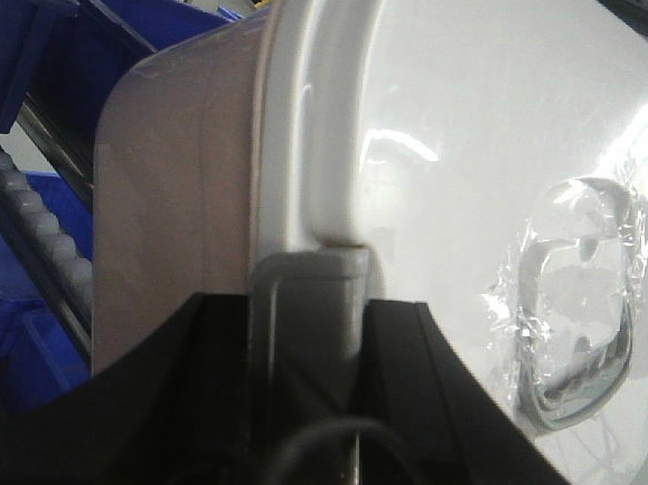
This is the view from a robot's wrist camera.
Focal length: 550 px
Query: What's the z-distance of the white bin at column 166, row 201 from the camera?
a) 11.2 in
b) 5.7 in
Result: b) 5.7 in
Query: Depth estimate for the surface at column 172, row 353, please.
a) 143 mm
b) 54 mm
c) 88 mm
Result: c) 88 mm
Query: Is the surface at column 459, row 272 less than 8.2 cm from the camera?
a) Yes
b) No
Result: b) No
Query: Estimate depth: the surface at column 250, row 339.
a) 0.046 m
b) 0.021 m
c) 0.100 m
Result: c) 0.100 m
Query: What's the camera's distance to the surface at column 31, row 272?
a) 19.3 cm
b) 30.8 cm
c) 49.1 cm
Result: c) 49.1 cm
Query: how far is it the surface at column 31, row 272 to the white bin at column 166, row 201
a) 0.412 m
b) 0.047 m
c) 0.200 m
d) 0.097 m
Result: a) 0.412 m
